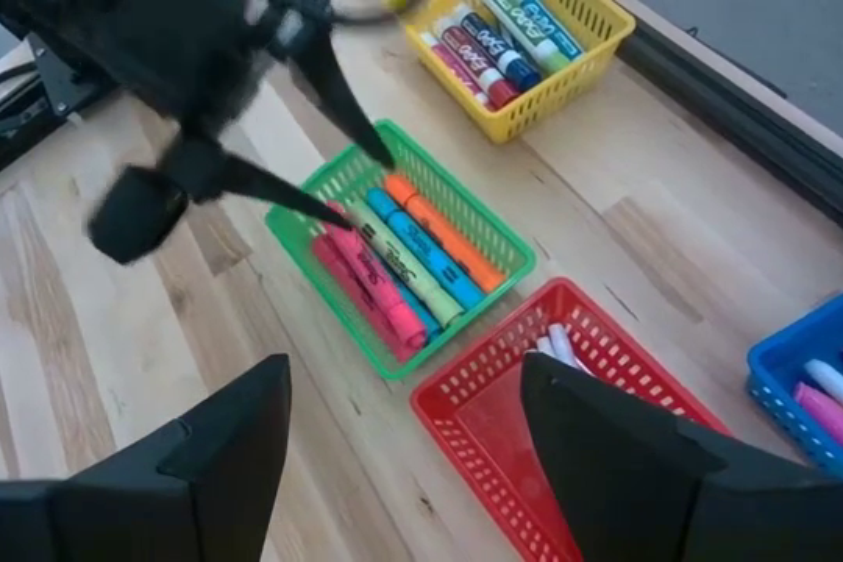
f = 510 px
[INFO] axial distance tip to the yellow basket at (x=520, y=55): 31.1cm.
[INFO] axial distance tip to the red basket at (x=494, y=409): 17.5cm.
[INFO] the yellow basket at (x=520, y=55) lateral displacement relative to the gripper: 10.8cm right.
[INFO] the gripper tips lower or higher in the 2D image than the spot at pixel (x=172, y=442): Higher.
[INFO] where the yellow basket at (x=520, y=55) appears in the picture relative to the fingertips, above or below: Above.
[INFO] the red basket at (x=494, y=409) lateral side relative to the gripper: Right.
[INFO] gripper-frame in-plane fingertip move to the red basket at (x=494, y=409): 7.4cm right, 13.1cm down.
